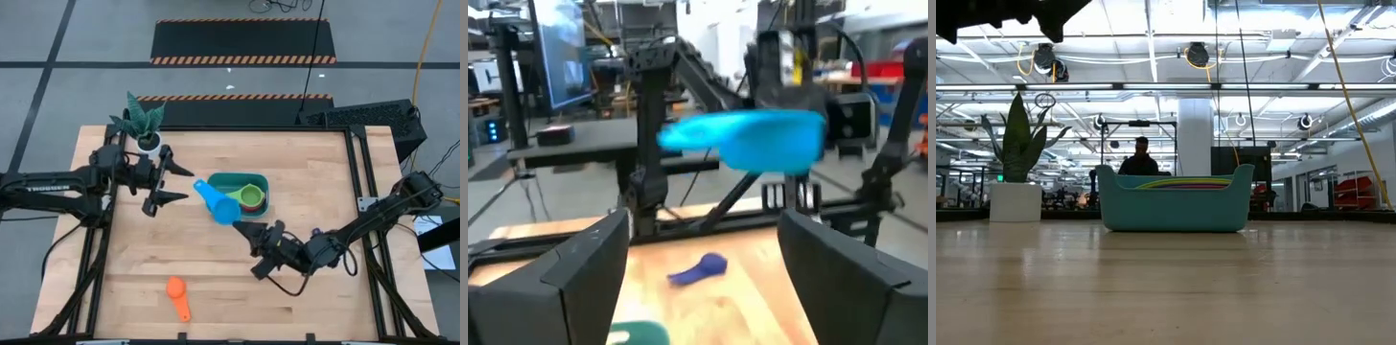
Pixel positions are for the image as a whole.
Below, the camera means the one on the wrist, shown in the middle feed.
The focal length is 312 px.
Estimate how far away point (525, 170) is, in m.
1.052
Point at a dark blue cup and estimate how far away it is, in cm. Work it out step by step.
Location: (697, 270)
Edge pixels: (667, 278), (726, 261)
Size in the image = √((726 − 667)² + (278 − 261)²) = 61 px
True size ≈ 12.0 cm
Depth = focal length × true size ÷ size in the image = 312 × 12.0 ÷ 61 = 61.4 cm
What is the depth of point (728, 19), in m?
4.789
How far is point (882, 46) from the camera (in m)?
4.646
